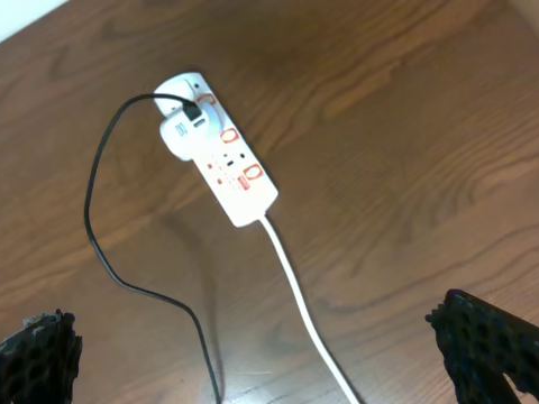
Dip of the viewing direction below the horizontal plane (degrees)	82
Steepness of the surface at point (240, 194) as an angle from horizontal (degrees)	5
